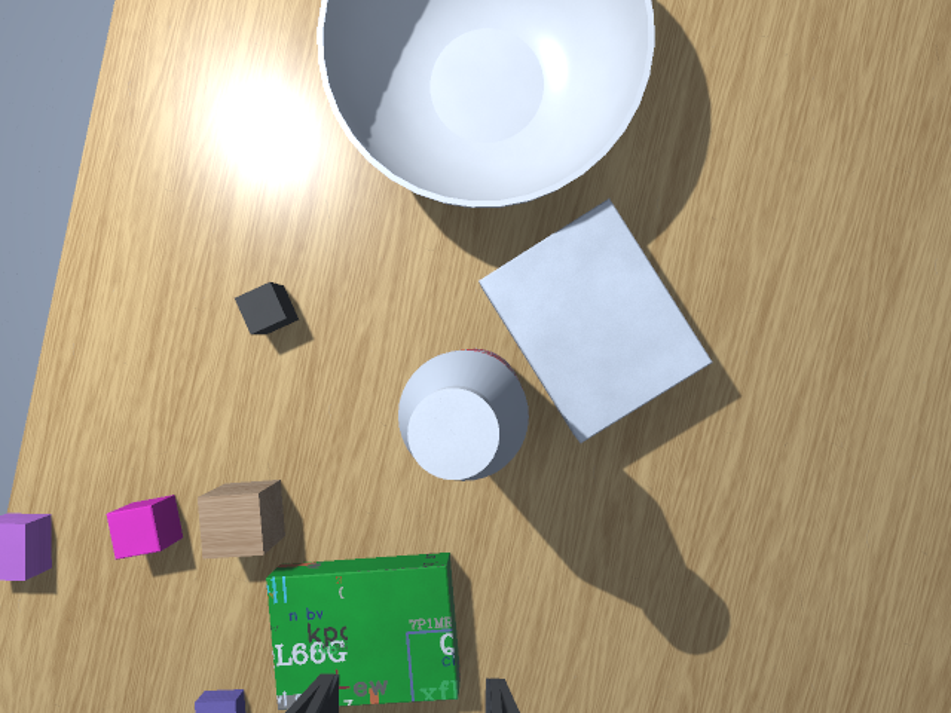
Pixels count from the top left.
How much further along its pointing direction must the tool tip go to reach the level of the cube near (266, 308)? Tell me briefly. Answer: Approximately 244 millimetres.
How much further along its pointing direction must the tool tip go to reach the level of the bowl near (485, 89)? Tell me briefly. Answer: Approximately 261 millimetres.
How much further along its pointing direction must the tool tip go to reach the level of the box near (366, 629)? Tell me briefly. Answer: Approximately 237 millimetres.
How much further along its pointing direction must the tool tip go to reach the level of the block near (24, 545)? Tell me briefly. Answer: Approximately 248 millimetres.
How much further along its pointing direction must the tool tip go to reach the level of the block near (241, 519)? Tell me briefly. Answer: Approximately 230 millimetres.
How much further along its pointing direction must the tool tip go to reach the level of the block near (144, 526)? Tell me briefly. Answer: Approximately 240 millimetres.
